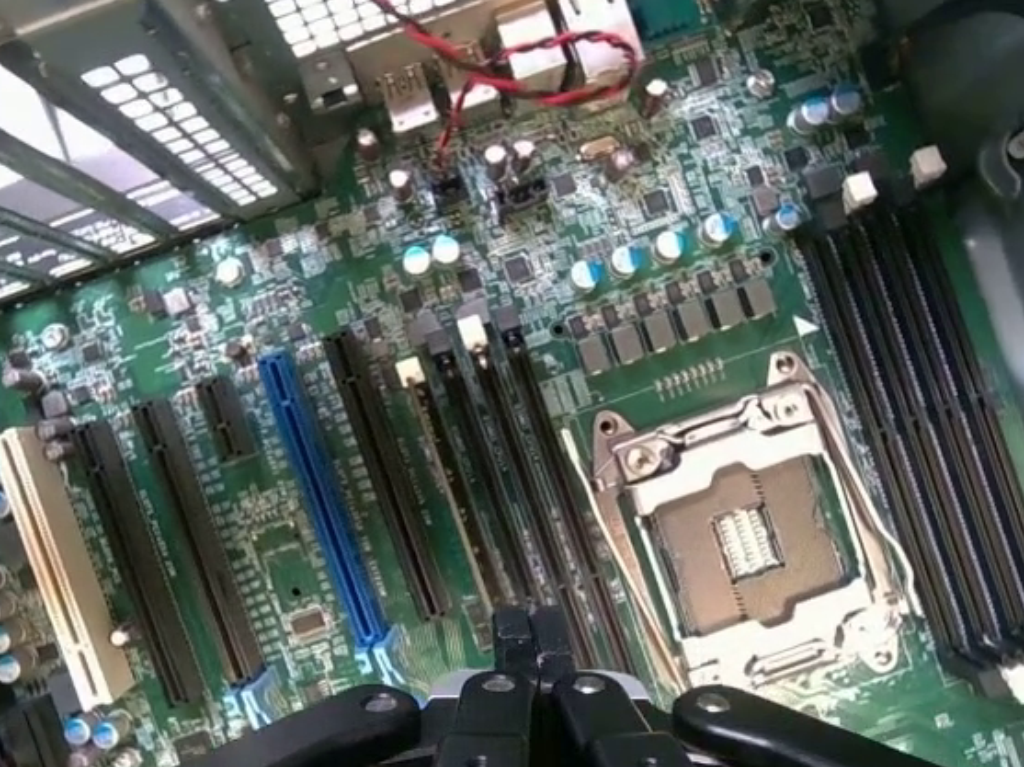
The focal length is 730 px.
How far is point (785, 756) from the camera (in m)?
0.091
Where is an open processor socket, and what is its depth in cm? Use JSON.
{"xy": [750, 547], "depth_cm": 21.8}
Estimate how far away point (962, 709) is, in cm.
21.8
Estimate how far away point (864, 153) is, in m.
0.214
